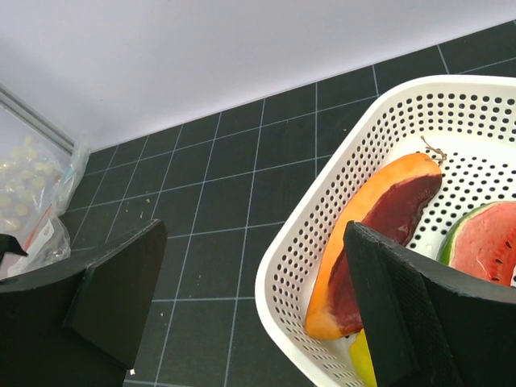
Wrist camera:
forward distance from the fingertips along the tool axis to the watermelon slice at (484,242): 73mm
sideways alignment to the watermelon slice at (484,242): Right by 216mm
